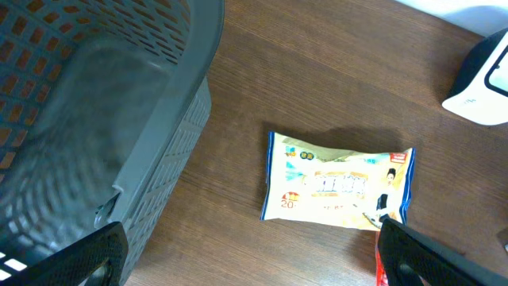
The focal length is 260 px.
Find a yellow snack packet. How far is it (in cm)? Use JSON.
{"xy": [337, 187], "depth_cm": 38.3}
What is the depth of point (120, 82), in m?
0.400
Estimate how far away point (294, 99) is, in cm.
42.7
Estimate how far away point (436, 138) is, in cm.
42.4
